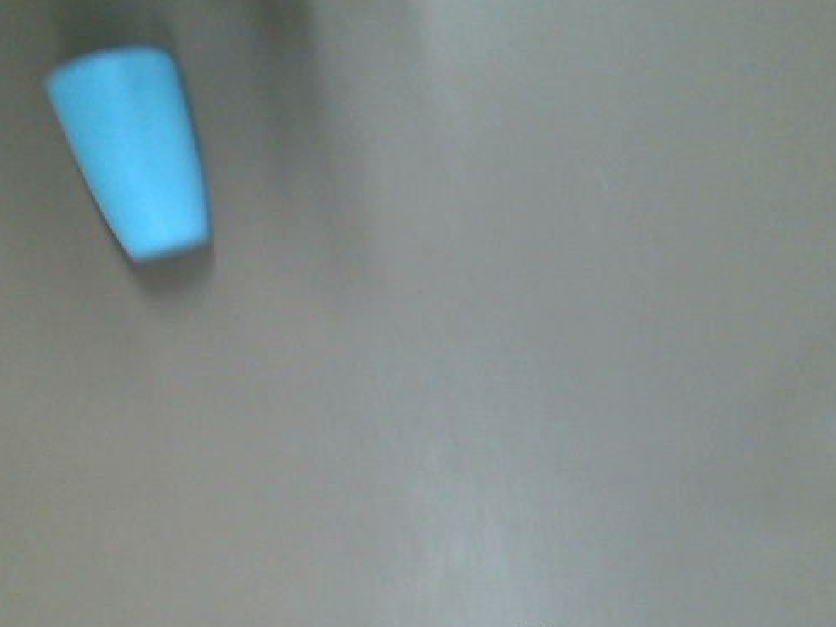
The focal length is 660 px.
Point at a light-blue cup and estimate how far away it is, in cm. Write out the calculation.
Position in the image: (119, 104)
Edge pixels: (82, 170), (192, 134)
Span in pixels = √((192 − 82)² + (170 − 134)²) = 116 px
True span ≈ 7.0 cm
Depth = focal length × true span / span in pixels = 660 × 7.0 / 116 = 39.8 cm
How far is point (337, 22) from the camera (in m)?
0.428
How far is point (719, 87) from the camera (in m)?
0.431
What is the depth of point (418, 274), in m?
0.457
